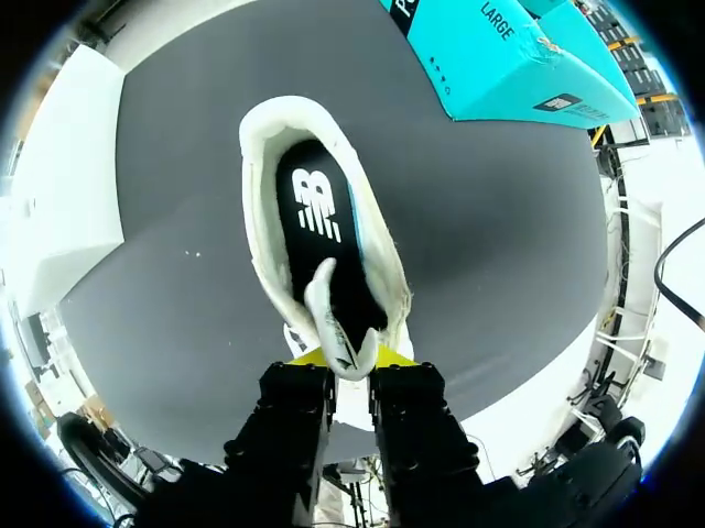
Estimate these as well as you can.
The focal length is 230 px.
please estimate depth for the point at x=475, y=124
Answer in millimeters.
About 208 mm
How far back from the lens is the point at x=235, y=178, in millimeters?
About 193 mm
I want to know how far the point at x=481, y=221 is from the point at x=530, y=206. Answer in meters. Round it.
About 0.09 m
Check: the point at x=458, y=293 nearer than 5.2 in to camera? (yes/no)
No
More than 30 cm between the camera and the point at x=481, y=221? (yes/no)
No
